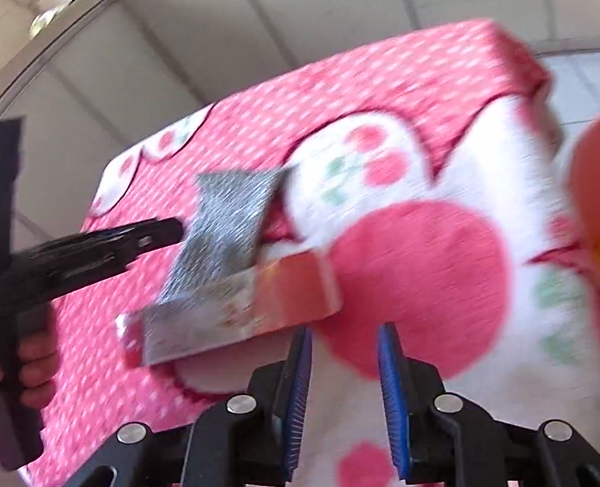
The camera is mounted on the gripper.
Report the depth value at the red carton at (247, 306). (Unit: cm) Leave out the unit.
19.8

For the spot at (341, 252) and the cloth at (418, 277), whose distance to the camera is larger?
spot at (341, 252)

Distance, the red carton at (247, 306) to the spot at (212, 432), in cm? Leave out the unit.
12.8

